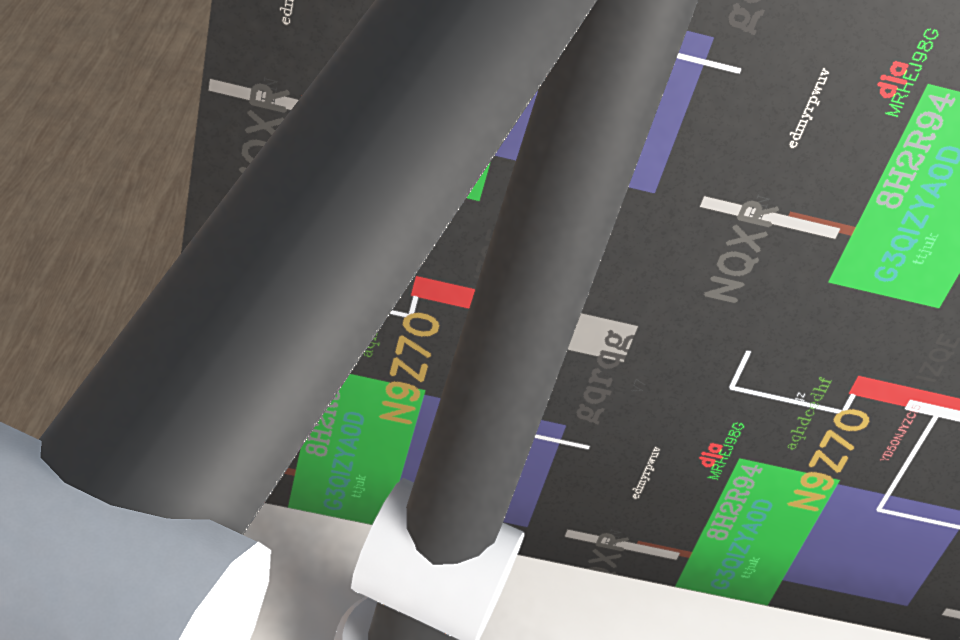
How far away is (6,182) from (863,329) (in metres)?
2.055

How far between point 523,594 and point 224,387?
0.623 m

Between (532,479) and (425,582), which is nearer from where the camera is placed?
(425,582)

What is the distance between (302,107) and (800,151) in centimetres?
54.7

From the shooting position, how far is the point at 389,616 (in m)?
0.760

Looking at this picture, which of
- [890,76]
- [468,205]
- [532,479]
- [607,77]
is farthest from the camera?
[532,479]

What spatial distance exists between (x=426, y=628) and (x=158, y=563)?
0.484 m

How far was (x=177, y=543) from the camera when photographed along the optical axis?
290mm

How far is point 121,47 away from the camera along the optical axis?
3.072 metres

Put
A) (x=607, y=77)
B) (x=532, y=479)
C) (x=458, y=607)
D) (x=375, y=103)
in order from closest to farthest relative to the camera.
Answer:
(x=375, y=103) → (x=607, y=77) → (x=458, y=607) → (x=532, y=479)

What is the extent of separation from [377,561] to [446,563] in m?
0.039

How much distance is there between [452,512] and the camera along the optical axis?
2.295 ft

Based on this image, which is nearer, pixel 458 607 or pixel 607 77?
pixel 607 77

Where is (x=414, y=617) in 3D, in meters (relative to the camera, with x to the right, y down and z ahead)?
(-0.037, 0.169, 0.739)

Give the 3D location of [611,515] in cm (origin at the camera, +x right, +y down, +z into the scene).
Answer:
(10.6, 15.7, 104.6)

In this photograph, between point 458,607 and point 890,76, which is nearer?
point 458,607

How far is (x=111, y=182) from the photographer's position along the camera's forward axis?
2647 mm

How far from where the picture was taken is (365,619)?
809 mm

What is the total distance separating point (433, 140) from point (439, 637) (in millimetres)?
471

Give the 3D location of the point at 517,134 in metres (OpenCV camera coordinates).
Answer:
(0.024, -0.120, 0.841)

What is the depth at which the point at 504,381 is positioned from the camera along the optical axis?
2.136ft

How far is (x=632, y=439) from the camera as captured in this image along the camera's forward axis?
0.996m

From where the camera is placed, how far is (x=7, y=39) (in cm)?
297.9
